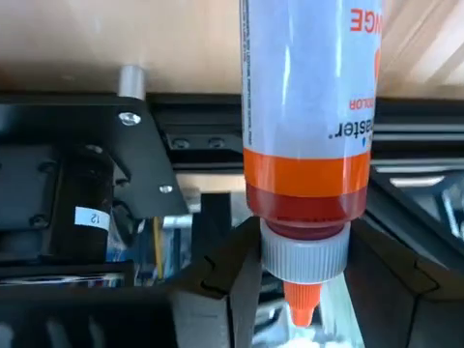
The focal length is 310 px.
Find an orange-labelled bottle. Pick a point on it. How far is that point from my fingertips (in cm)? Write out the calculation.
Where the fingertips would meet: pixel (304, 231), depth ≈ 11.0 cm
Orange-labelled bottle: pixel (310, 39), depth ≈ 6.6 cm
Ahead = object depth - fingertip depth = 6.6 - 11.0 = -4.4 cm
Right of the fingertips ≈ -0.3 cm
Down from the fingertips ≈ -4.8 cm
Distance = √(ahead² + right² + down²) = √((-4.4)² + (-0.3)² + (-4.8)²) = 6.5 cm
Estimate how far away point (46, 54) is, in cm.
14.2
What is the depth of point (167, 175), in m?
0.222
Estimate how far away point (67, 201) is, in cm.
15.7
